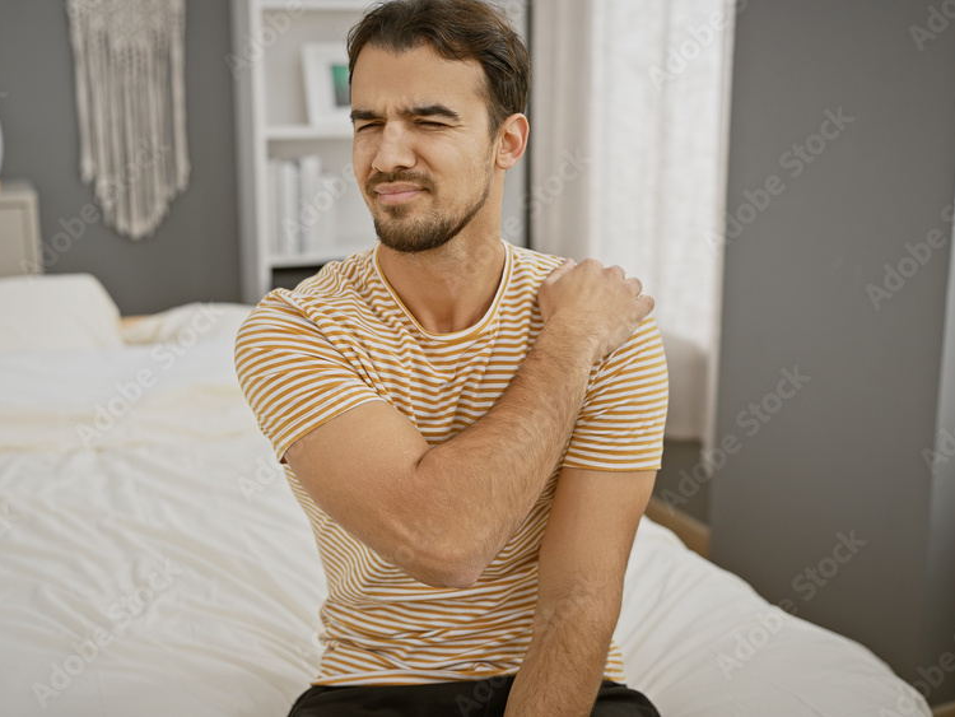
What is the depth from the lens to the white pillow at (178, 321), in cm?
294.1
